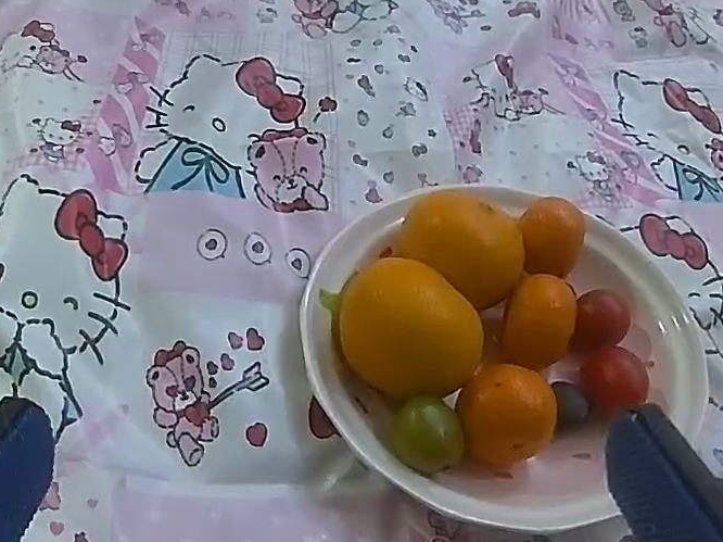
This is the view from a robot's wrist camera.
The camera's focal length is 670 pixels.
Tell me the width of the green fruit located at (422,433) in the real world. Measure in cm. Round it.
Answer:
3
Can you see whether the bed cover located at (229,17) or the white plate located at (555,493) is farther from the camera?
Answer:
bed cover
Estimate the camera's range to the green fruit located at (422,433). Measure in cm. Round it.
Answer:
25
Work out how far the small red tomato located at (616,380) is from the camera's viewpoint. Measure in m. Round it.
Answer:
0.28
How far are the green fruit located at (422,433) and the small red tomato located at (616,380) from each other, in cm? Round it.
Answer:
10
